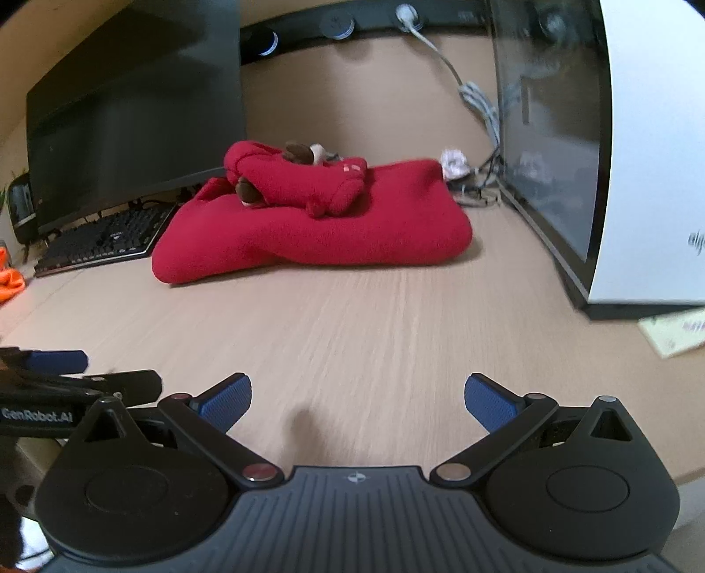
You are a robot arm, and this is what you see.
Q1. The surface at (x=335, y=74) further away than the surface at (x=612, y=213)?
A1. Yes.

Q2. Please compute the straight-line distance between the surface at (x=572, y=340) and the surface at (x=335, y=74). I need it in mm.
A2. 498 mm.

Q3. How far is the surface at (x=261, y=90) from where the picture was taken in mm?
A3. 458 mm.

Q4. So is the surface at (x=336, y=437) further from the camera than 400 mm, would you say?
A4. No.

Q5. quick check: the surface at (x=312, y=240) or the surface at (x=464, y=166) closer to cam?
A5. The surface at (x=312, y=240).

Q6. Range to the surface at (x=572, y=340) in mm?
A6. 191 mm.

